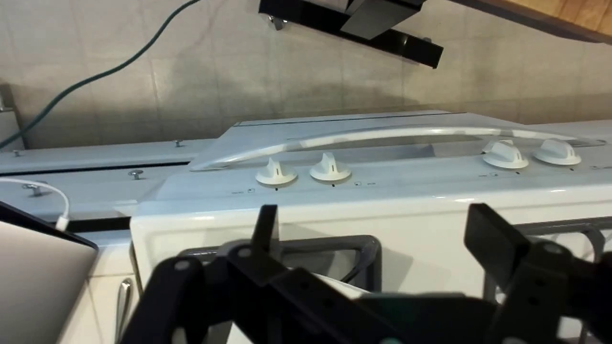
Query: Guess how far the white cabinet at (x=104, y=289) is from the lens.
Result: 45.9 centimetres.
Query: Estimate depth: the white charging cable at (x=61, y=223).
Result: 40.5 centimetres.
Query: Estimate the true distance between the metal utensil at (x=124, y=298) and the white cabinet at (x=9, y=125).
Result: 119.8 centimetres.
